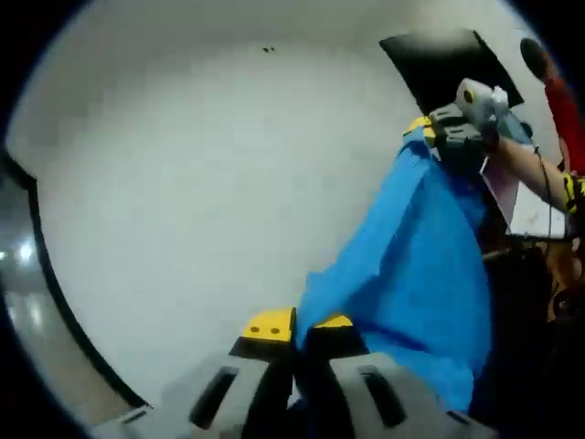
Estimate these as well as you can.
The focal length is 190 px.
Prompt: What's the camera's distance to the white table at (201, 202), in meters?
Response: 0.628 meters

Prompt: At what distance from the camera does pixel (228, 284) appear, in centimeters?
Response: 59.6 centimeters

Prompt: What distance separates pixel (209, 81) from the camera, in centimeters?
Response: 74.4 centimeters

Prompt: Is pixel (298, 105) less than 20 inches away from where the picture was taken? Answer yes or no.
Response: No

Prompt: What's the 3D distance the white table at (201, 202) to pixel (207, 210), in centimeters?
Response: 3.9 centimeters

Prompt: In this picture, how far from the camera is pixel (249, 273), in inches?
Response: 24.9 inches

